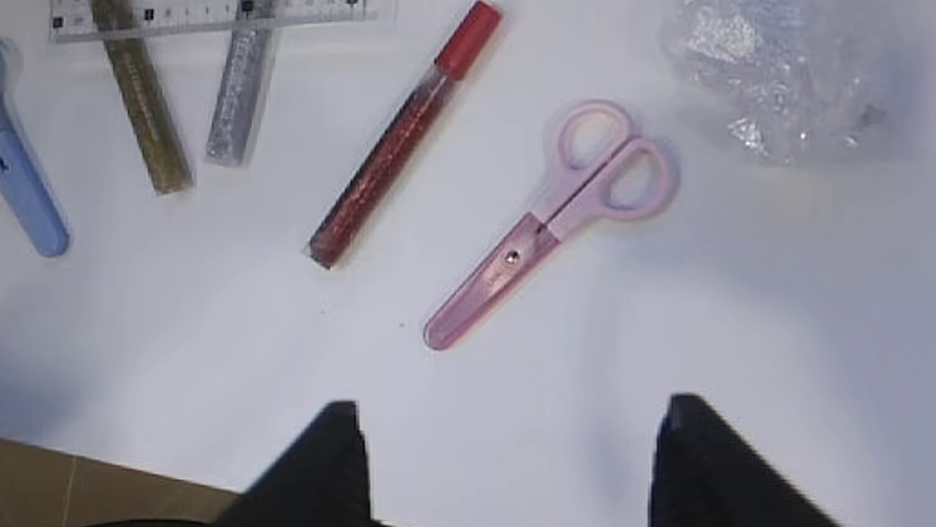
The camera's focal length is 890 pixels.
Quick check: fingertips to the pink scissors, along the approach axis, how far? around 9.1 in
